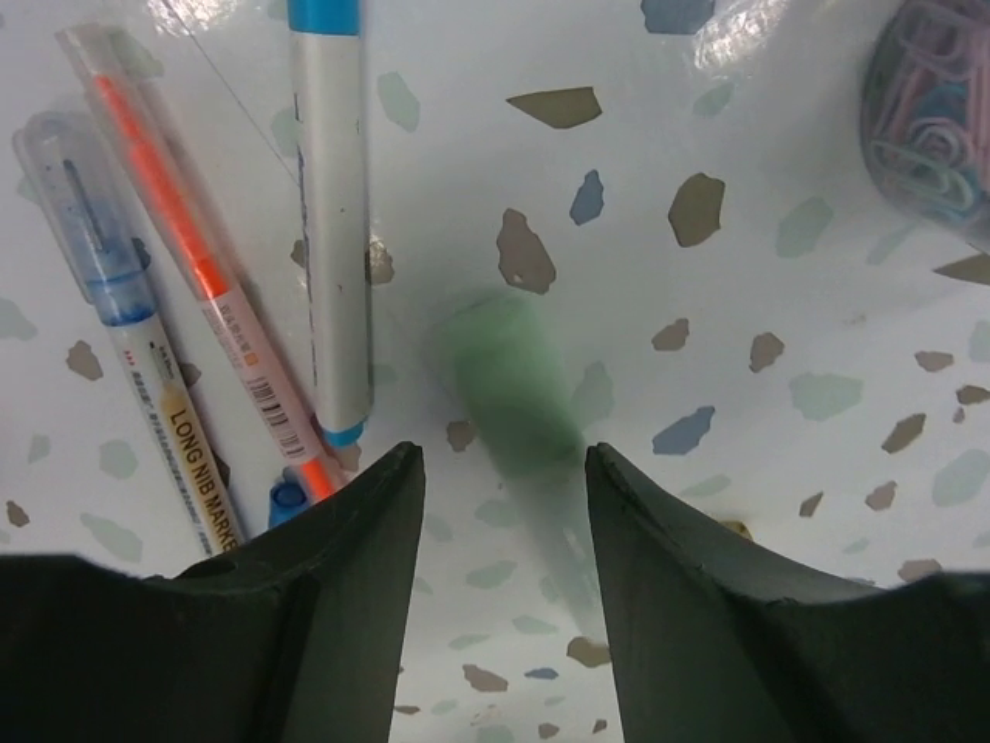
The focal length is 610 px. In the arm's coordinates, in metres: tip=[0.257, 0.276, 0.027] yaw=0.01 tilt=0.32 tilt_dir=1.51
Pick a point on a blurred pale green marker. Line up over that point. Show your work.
Blurred pale green marker: pixel (503, 373)
Where the gripper would land: (500, 418)
Gap right in the picture ≈ 0.000 m
Gap up in the picture ≈ 0.014 m
Picture right, in the arm's axes = (cos(yaw), sin(yaw)) = (cos(0.01), sin(0.01)) = (1.000, 0.010)
Picture up, in the arm's axes = (-sin(yaw), cos(yaw)) = (-0.010, 1.000)
Move = gap right × picture right + gap up × picture up = 0.000 × (1.000, 0.010) + 0.014 × (-0.010, 1.000) = (0.000, 0.014) m
Goal = tip + move = (0.257, 0.276) + (0.000, 0.014) = (0.257, 0.290) m
Length of the move = √(0.000² + 0.014²) = 0.014 m
Lined up already (within 0.02 m)? 0.014 < 0.02, so yes
